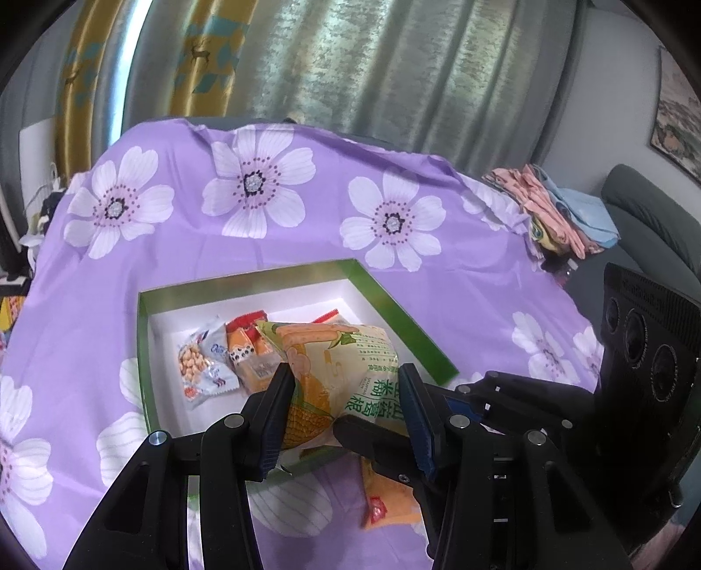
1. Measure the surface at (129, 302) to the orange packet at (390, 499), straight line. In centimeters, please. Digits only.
35.8
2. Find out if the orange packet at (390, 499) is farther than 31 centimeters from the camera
No
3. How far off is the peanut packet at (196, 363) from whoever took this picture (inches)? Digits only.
8.0
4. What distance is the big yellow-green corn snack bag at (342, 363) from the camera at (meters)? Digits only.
0.107
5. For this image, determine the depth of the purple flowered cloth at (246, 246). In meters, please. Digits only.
0.429
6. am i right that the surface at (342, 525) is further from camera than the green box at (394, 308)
No
